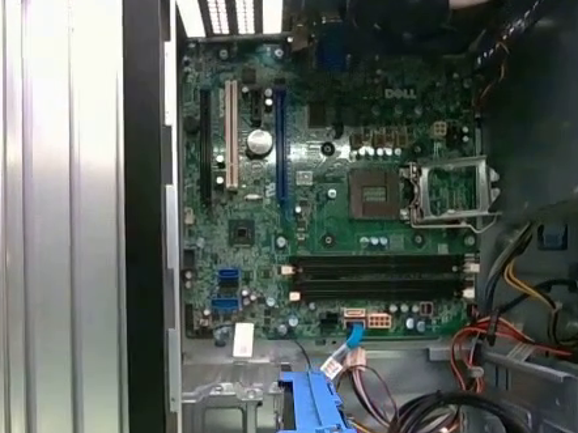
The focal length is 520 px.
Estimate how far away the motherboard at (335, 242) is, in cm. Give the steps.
Real span ~ 21.9 cm
Edge pixels: (335, 72), (335, 336)
Apparent span = 336 - 72 = 264 px
Depth = focal length * real span / apparent span = 520 * 21.9 / 264 = 43.1 cm
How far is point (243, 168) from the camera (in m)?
0.425
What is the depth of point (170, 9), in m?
0.273
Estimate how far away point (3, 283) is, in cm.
43.6
